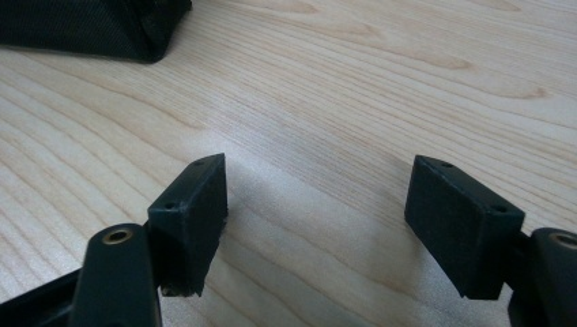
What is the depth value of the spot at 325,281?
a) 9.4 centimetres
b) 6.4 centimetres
a) 9.4 centimetres
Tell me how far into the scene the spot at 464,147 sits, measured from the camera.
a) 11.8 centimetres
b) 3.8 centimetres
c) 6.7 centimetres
a) 11.8 centimetres
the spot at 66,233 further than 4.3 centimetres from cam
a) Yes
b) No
a) Yes
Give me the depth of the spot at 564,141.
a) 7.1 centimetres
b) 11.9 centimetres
b) 11.9 centimetres
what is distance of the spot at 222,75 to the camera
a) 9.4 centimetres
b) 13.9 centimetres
b) 13.9 centimetres
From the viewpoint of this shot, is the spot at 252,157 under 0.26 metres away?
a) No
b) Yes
b) Yes
